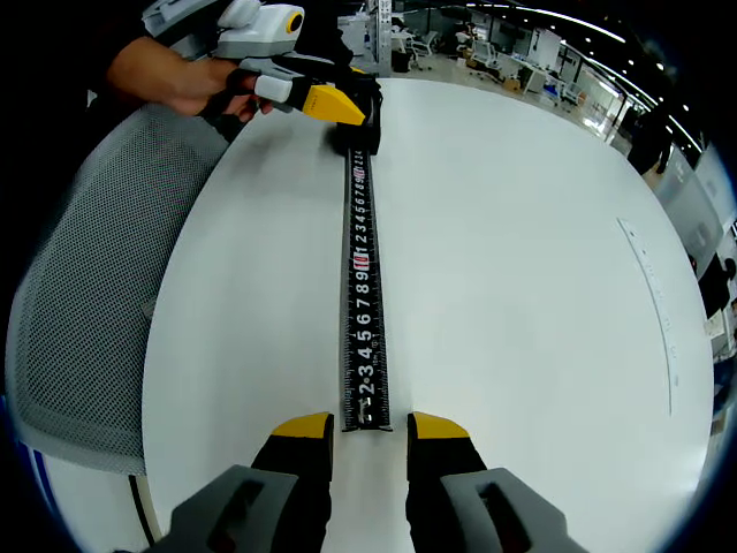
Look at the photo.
How far is point (472, 240) from me, looking through this camera? Report lengths in m. No need to be exact. Format: JSON
=> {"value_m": 0.18}
Tell me the distance between the camera and point (191, 430). Report lengths in m. No need to be exact. Format: JSON
=> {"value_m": 0.12}
between point (443, 380) and point (259, 199) which is further from camera
Format: JSON
=> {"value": "point (259, 199)"}
depth of point (499, 307)
Report lengths in m. No need to be exact. Format: JSON
=> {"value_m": 0.15}
